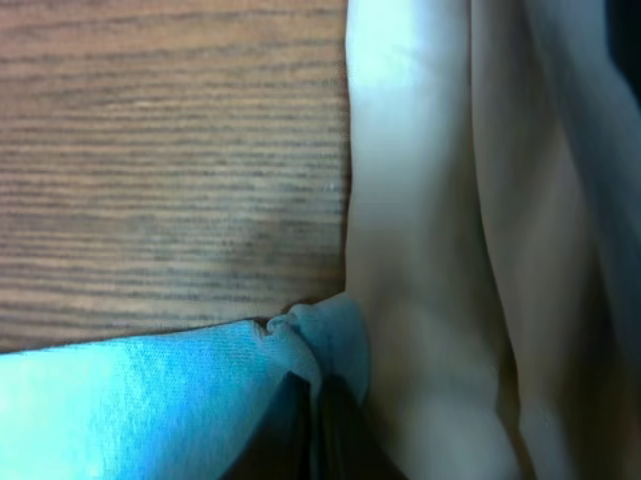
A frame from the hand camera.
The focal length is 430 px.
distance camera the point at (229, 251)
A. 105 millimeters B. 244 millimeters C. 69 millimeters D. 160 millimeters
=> A
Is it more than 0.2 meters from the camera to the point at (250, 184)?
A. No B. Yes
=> A
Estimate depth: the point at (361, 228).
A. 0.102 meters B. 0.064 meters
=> A
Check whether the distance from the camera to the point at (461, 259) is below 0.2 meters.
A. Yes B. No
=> A
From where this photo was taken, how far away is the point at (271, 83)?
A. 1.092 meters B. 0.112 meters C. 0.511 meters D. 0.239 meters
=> B
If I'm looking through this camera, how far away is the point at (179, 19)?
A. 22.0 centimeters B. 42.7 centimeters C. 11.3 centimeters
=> C
